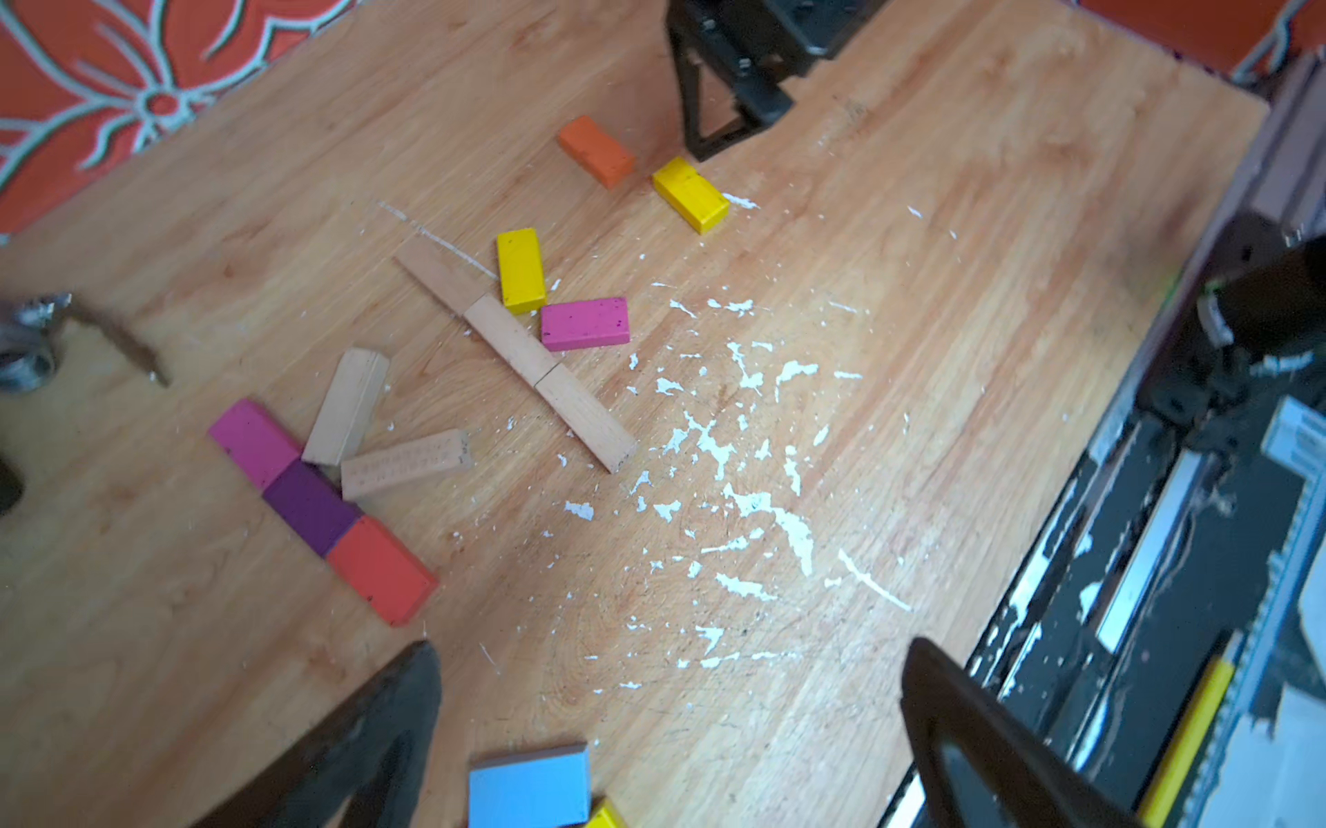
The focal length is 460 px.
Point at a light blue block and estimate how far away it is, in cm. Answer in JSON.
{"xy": [529, 789], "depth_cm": 24.1}
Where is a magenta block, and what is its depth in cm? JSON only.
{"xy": [584, 323], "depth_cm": 32.4}
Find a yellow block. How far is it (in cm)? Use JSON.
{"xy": [520, 270], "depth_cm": 33.7}
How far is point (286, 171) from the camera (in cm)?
38.4
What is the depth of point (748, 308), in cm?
34.5
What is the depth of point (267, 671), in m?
0.270
